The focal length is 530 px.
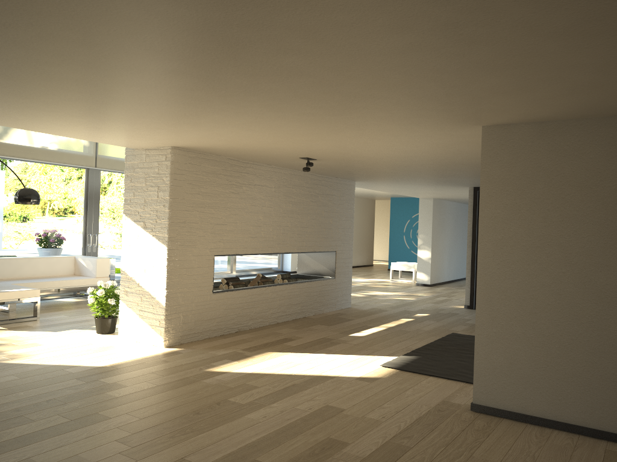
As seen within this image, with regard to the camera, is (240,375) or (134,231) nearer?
(240,375)

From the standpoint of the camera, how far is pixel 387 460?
2.82 m

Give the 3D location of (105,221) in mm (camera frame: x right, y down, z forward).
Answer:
(-3526, -43, 9291)

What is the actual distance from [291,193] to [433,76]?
4421mm

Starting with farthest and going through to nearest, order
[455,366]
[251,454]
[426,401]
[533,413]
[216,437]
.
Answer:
[455,366]
[426,401]
[533,413]
[216,437]
[251,454]

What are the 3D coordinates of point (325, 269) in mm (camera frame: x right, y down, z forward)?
(255, 680, 7940)

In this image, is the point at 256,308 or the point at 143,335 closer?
the point at 143,335

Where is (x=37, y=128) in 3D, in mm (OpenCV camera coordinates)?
(-2242, -792, 4412)

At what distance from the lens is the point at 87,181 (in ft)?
29.4

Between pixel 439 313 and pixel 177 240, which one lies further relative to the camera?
pixel 439 313

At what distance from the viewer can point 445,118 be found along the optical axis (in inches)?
136

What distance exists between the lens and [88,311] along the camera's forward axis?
707 centimetres

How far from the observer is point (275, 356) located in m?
4.98

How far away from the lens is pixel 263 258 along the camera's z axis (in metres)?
13.3

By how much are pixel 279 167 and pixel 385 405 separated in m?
3.63

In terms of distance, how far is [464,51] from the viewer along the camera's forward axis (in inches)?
85.3

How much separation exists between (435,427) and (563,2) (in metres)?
2.55

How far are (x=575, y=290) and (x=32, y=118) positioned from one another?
13.0 ft

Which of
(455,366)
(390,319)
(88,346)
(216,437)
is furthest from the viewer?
(390,319)

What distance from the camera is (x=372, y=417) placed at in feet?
11.3

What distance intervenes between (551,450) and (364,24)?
8.43 ft

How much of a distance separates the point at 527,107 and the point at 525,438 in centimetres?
196

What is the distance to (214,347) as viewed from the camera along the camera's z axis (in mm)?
5256
